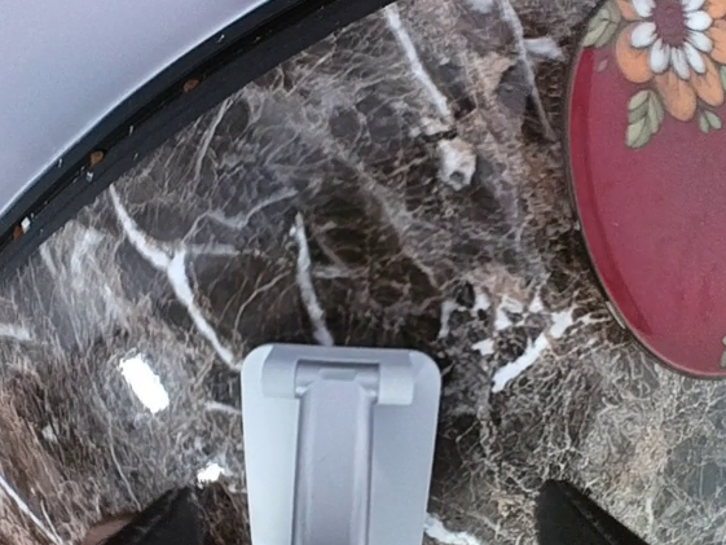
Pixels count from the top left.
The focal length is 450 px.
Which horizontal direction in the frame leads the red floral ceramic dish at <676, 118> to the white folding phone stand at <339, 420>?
Left
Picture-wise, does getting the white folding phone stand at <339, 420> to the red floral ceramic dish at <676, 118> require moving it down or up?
Up
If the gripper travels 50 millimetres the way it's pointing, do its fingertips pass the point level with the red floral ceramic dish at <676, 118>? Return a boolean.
False
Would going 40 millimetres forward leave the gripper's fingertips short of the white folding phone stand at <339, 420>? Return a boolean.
False
